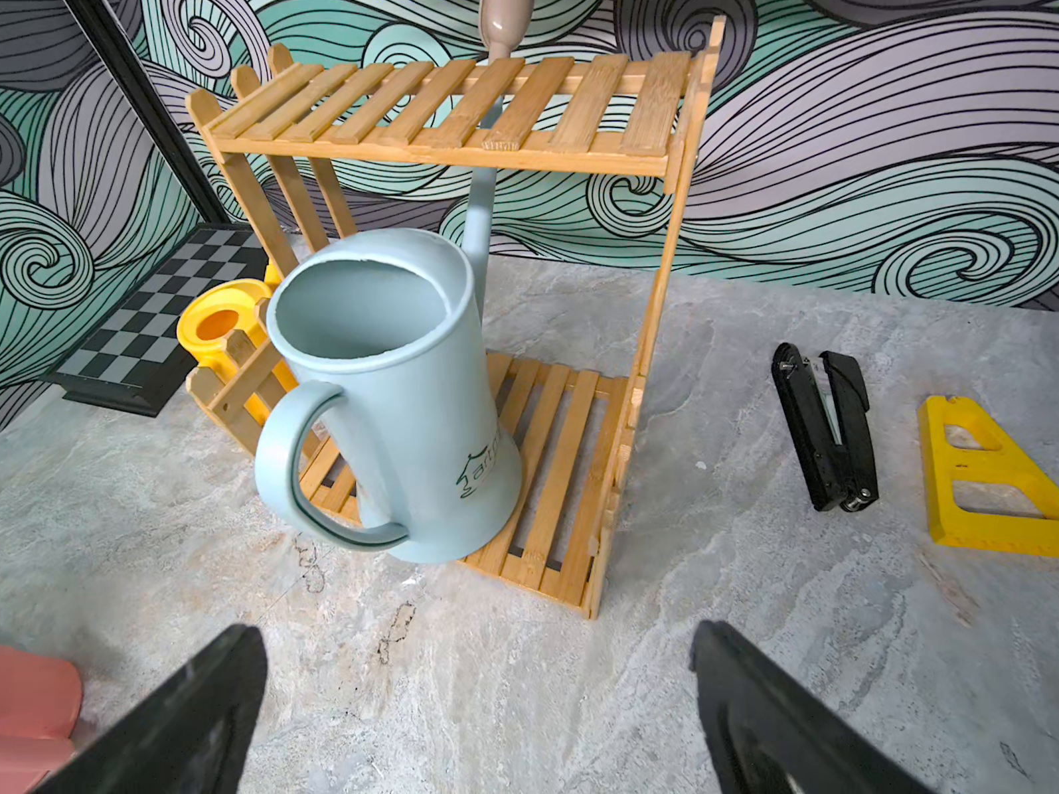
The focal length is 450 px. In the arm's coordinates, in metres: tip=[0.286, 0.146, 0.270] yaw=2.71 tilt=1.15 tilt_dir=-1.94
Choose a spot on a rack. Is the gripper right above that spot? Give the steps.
Rack: pixel (291, 117)
Spot straight below the gripper: (527, 738)
Offset right in the image: about -0.116 m
Offset up in the image: about 0.281 m
Image right, in the arm's axes = (cos(yaw), sin(yaw)) = (cos(2.71), sin(2.71)) = (-0.908, 0.418)
Image up, in the arm's axes = (-sin(yaw), cos(yaw)) = (-0.418, -0.908)
Move = offset right * image right + offset up * image up = -0.116 * (-0.908, 0.418) + 0.281 * (-0.418, -0.908) = (-0.012, -0.304) m
Target = tip + move = (0.286, 0.146) + (-0.012, -0.304) = (0.274, -0.158) m
Distance to move = sqrt((-0.012)^2 + (-0.304)^2) = 0.304 m
Lined up (within 0.02 m)? 0.304 >= 0.02, so no
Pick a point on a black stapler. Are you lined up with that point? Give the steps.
Black stapler: pixel (831, 438)
Spot straight below the gripper: (527, 738)
Offset right in the image: about 0.264 m
Offset up in the image: about 0.187 m
Image right, in the arm's axes = (cos(yaw), sin(yaw)) = (cos(2.71), sin(2.71)) = (-0.908, 0.418)
Image up, in the arm's axes = (-sin(yaw), cos(yaw)) = (-0.418, -0.908)
Move = offset right * image right + offset up * image up = 0.264 * (-0.908, 0.418) + 0.187 * (-0.418, -0.908) = (-0.318, -0.059) m
Target = tip + move = (0.286, 0.146) + (-0.318, -0.059) = (-0.032, 0.087) m
Distance to move = sqrt((-0.318)^2 + (-0.059)^2) = 0.323 m
Lined up (within 0.02 m)? 0.323 >= 0.02, so no
